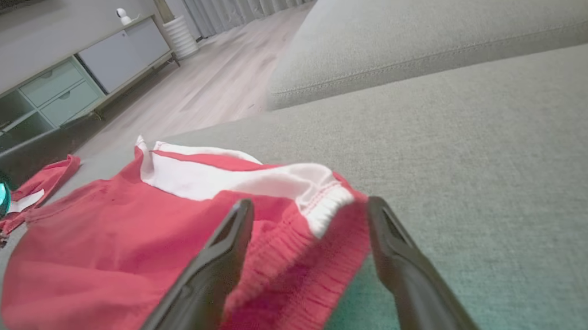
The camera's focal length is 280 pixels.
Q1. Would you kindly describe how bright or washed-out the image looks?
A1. The image is brightly lit and looks a little hazy and washed-out.

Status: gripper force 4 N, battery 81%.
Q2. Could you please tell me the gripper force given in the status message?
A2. The gripper force is 4 N.

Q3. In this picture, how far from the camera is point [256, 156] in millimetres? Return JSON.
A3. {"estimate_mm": 250}

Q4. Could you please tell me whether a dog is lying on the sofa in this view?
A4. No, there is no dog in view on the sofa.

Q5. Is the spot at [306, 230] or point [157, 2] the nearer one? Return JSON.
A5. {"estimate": "spot at [306, 230]"}

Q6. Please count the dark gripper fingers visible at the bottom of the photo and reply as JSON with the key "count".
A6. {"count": 2}

